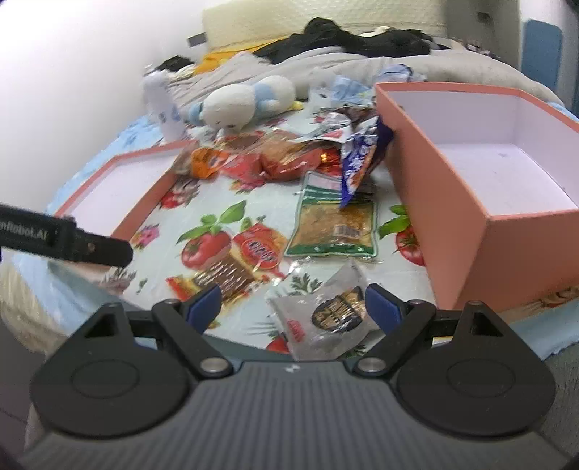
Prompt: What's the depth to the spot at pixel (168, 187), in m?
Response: 0.460 m, roughly.

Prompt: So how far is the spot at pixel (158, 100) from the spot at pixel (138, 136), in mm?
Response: It's about 405 mm.

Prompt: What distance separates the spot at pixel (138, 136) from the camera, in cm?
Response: The camera is 80.8 cm from the spot at pixel (138, 136).

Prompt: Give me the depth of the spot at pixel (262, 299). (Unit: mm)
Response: Its depth is about 255 mm.

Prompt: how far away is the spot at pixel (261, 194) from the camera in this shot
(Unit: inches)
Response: About 15.7 in.

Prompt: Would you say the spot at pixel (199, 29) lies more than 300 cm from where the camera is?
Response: Nope.

